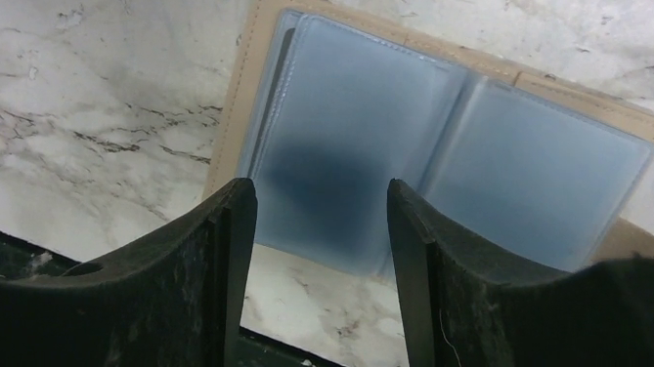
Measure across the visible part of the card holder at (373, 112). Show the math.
True size ≈ 15.1 cm
Edges: (251, 116), (601, 237)
Size in the image = √((601 − 251)² + (237 − 116)²) = 370 px
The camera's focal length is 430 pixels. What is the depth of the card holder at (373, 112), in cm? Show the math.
Depth = focal length × true size ÷ size in the image = 430 × 15.1 ÷ 370 = 17.5 cm
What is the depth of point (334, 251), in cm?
18.8
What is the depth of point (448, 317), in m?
0.068
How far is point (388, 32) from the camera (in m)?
0.158
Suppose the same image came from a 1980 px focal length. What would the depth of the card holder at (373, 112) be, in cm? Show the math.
Depth = focal length × true size ÷ size in the image = 1980 × 15.1 ÷ 370 = 80.8 cm
